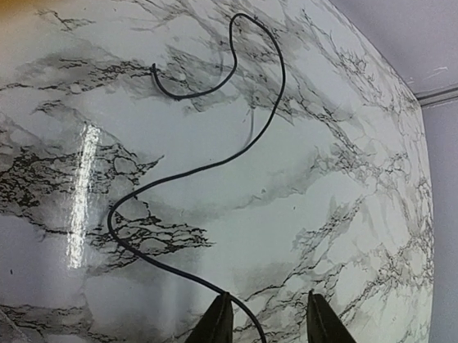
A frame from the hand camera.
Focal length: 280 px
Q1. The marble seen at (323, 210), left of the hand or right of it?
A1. It's right for the marble seen at (323, 210).

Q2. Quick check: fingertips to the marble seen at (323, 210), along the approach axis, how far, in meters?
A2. 0.136 m.

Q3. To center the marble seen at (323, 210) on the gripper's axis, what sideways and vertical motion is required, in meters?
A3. Go 0.048 m right and 0.049 m down.

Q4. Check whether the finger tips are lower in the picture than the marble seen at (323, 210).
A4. Yes.

